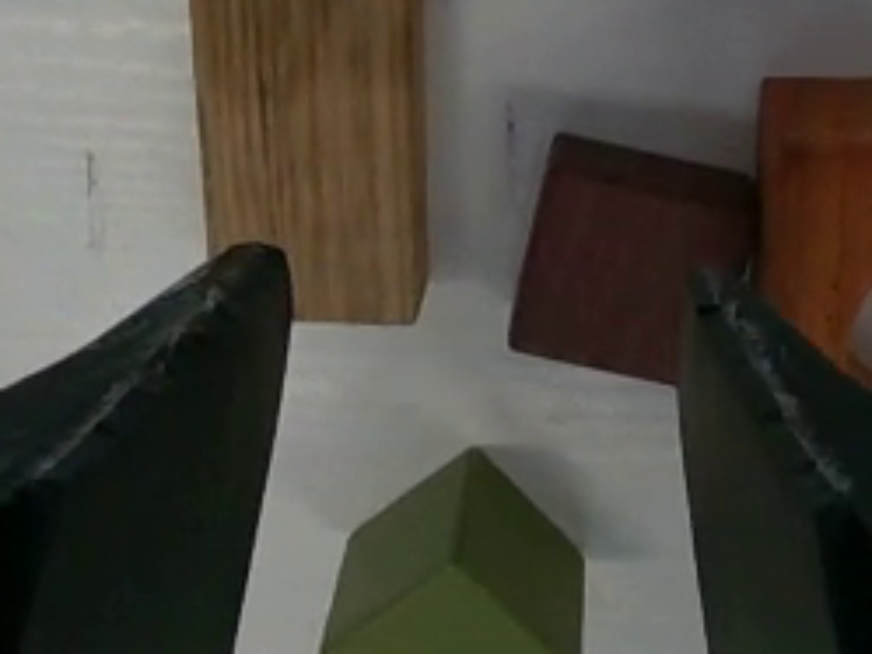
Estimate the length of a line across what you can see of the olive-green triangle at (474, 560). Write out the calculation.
True span ≈ 3.7 cm
Endpoints: (349, 549), (583, 570)
Span in pixels = √((583 − 349)² + (570 − 549)²) = 235 px
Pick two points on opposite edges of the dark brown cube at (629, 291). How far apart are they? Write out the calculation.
True span ≈ 3.1 cm
Endpoints: (612, 369), (661, 154)
Span in pixels = √((661 − 612)² + (369 − 154)²) = 221 px
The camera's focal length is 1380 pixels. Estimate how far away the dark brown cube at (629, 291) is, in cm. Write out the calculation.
Depth = focal length × true span ÷ span in pixels = 1380 × 3.1 ÷ 221 = 19.4 cm
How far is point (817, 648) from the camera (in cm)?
7.6
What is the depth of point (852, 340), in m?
0.210
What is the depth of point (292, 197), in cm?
19.1
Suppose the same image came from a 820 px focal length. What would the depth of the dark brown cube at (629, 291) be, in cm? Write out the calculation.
Depth = focal length × true span ÷ span in pixels = 820 × 3.1 ÷ 221 = 11.5 cm
